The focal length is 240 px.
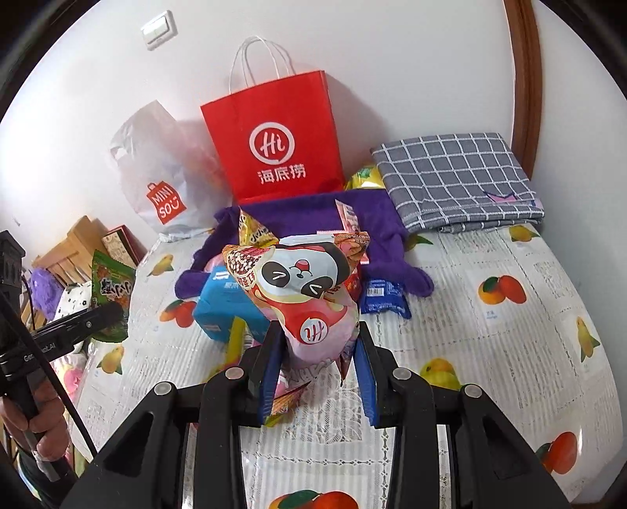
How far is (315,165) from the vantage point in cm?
41.5

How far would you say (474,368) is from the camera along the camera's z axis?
0.202 m

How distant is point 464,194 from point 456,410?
0.424 meters

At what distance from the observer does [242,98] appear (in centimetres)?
32.4

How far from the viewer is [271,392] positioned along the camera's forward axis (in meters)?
0.080

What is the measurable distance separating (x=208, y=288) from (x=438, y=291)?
0.971 feet

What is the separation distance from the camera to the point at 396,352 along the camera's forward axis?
0.241 m

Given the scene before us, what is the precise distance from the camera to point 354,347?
0.357 ft

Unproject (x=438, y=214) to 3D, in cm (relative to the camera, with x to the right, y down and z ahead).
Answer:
(19.3, -8.4, 34.8)

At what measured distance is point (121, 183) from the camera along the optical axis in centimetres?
39.2

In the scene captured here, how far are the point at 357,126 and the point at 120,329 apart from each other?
52.7cm

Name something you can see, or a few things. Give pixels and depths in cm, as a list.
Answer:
- fruit-print tablecloth (509,352): 19.8 cm
- dark blue packet (384,295): 27.5 cm
- folded grey checked cloth (458,176): 39.6 cm
- blue box (227,309): 25.5 cm
- pink panda snack bag (306,289): 10.2 cm

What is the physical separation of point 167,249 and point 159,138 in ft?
0.870

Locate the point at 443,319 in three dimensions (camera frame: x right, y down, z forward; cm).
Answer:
(14.7, 6.3, 25.5)

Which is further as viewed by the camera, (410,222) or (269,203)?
(269,203)

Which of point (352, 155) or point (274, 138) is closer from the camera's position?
point (274, 138)

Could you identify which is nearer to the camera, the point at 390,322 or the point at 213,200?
the point at 390,322

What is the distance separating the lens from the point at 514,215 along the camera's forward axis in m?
0.326
